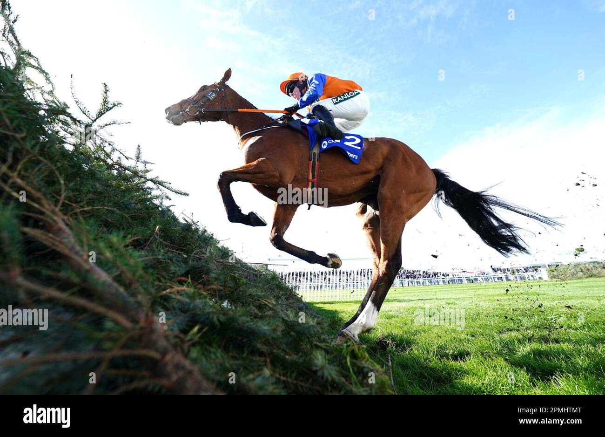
Tell me how far into the scene the bridle at pixel x=223, y=109 sits, measured from the camera. Reply in plain English. The depth is 2.58 metres.
Tell me how far into the scene the bay horse at pixel x=346, y=183 sits, measured from the camera. Reply in plain English. The depth is 2.37 metres.
Tell me how far into the scene the blue saddle cloth sits, measured from the camera. Reply in plain English. The depth is 2.31 metres.
What's the as-the-crow-flies distance from the bridle at pixel x=223, y=109 to the blue saddle cloth at pixel x=344, y=144? Reply in plain English. My estimate is 0.95 metres.
How long would the bay horse at pixel x=346, y=183 be if I held it up to a ruler? Reply in plain English. 2.63 metres.
